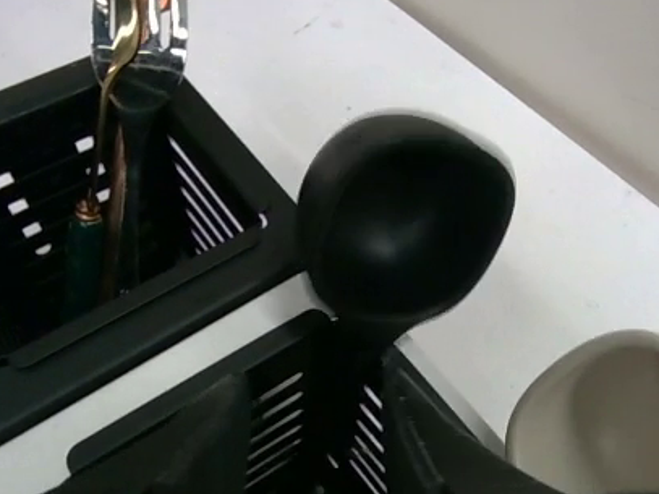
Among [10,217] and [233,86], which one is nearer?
[10,217]

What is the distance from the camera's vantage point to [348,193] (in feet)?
0.415

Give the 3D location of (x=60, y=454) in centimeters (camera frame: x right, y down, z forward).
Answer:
(-5.8, 4.5, 13.5)

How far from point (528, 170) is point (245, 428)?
284mm

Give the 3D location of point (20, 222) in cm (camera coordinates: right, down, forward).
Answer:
(-10.3, -0.8, 21.5)

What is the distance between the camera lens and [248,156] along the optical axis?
18.5 centimetres

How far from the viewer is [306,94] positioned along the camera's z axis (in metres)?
0.394

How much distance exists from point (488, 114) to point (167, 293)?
0.282m

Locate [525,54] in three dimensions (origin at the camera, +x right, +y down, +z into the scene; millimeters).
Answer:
(117, -114, 390)

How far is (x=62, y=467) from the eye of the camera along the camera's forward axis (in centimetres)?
13.3

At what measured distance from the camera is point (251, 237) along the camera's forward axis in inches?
6.66

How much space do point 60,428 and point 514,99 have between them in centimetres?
33.8

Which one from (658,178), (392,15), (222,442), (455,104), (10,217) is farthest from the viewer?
(392,15)

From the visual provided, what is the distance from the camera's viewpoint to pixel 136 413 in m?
0.141

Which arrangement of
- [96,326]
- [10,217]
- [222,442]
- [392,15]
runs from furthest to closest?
[392,15]
[10,217]
[96,326]
[222,442]

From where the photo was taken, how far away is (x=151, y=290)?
0.159m

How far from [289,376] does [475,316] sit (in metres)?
0.167

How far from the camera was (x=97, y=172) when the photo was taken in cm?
20.1

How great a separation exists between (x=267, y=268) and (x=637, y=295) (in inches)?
9.09

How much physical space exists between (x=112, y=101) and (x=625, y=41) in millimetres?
265

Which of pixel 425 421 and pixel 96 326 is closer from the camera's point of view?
pixel 425 421

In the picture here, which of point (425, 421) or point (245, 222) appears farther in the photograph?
point (245, 222)

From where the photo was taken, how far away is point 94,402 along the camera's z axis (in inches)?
5.61
